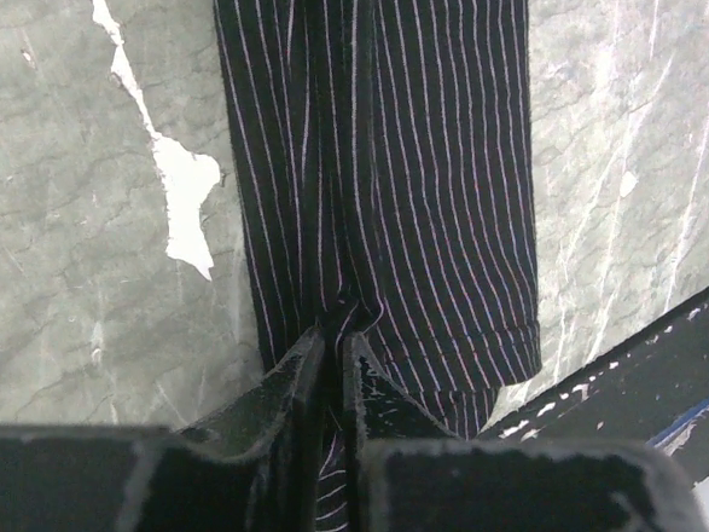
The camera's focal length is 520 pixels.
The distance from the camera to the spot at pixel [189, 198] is 5 inches.
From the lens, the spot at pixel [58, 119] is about 5 inches away.
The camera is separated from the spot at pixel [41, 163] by 5 inches.
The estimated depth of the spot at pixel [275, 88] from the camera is 6 inches.
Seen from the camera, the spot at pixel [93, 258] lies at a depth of 5 inches.
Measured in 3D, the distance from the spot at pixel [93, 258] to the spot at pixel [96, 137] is 1 inch.
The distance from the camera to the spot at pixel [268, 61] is 5 inches.
